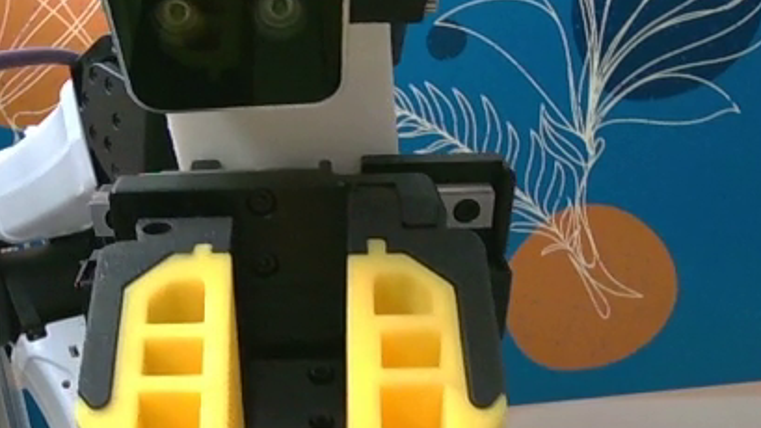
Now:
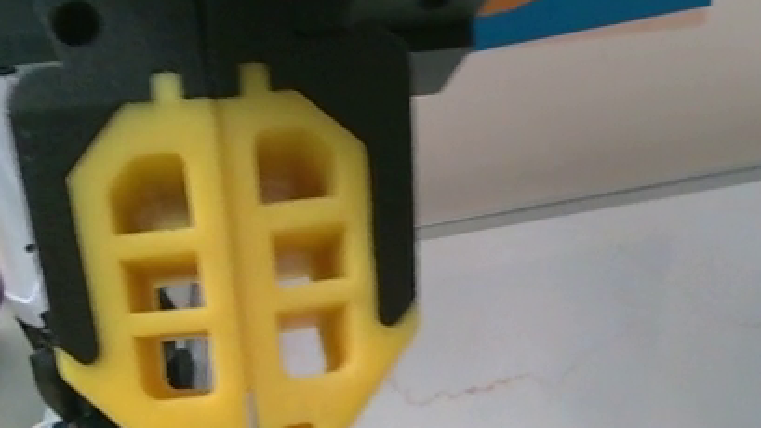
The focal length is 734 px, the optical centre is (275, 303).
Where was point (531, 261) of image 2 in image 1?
out of view
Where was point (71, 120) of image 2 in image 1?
moved
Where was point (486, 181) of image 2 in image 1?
out of view
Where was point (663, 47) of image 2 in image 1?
[753, 410]
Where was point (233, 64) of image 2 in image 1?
moved
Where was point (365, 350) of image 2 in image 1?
moved
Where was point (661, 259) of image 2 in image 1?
out of view
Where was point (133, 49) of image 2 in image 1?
moved
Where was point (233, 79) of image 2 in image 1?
moved
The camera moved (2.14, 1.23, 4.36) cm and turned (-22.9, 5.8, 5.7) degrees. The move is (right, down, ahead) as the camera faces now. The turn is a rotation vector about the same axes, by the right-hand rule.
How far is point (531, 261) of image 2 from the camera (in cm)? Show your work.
Match in image 1: out of view, so can't triangulate
Depth: about 61.6 cm
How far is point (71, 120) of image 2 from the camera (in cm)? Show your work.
Match in image 1: it moved, so can't triangulate
Depth: about 9.1 cm
